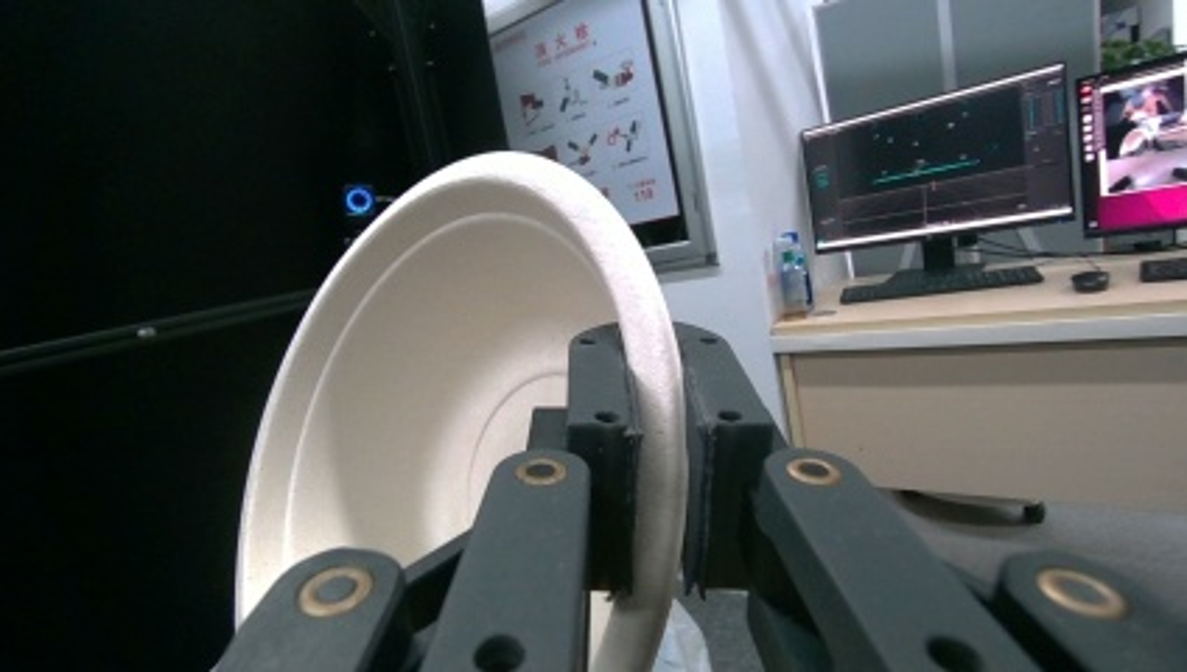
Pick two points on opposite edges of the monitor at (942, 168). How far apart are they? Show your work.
Actual size ≈ 35.5 cm
Edge pixels: (924, 98), (960, 236)
Apparent size = √((960 − 924)² + (236 − 98)²) = 143 px
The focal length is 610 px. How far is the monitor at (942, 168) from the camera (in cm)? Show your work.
Distance from the camera = focal length × actual size ÷ apparent size = 610 × 35.5 ÷ 143 = 151.4 cm
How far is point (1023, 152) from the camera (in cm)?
140.1
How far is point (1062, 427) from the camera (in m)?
1.165
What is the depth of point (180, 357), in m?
1.175
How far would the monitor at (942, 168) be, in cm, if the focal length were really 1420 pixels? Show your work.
Distance from the camera = focal length × actual size ÷ apparent size = 1420 × 35.5 ÷ 143 = 352.5 cm
